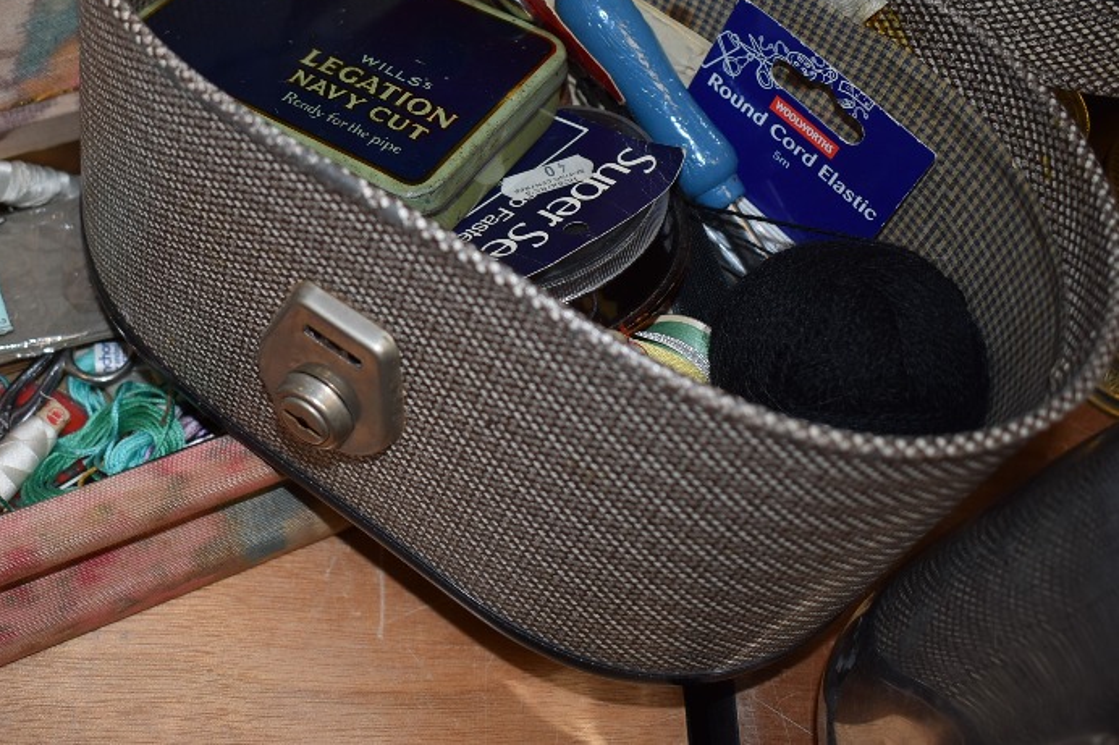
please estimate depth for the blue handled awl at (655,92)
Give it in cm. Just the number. 61.1
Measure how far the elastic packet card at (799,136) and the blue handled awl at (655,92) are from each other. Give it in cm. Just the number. 4.8
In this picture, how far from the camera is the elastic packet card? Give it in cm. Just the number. 60.4
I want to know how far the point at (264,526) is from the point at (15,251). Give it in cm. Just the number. 15.4
